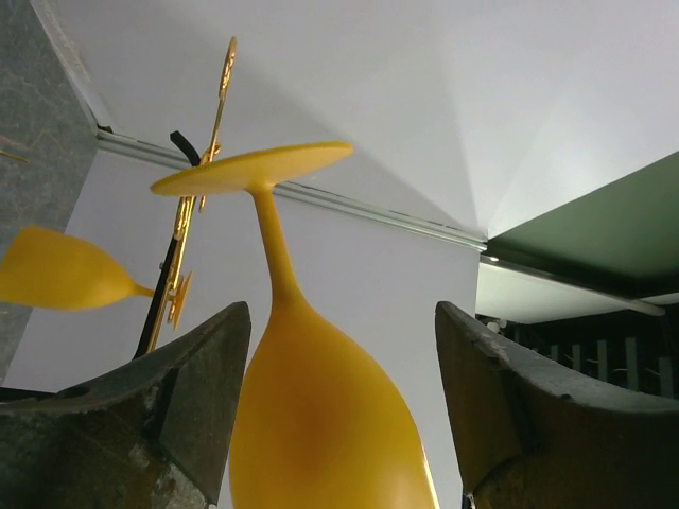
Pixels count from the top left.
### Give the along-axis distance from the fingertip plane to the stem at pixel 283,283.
1.3 cm

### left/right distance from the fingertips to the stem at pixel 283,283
2.1 cm left

